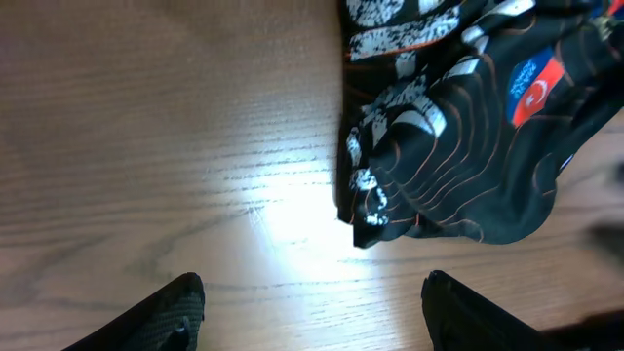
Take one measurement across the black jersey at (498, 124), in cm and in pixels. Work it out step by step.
True size ≈ 14.6 cm
Edges: (339, 124), (604, 124)
Apparent size = 604 - 339 = 265 px
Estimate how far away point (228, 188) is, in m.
0.205
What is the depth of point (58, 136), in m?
0.178
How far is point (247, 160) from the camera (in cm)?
19.8
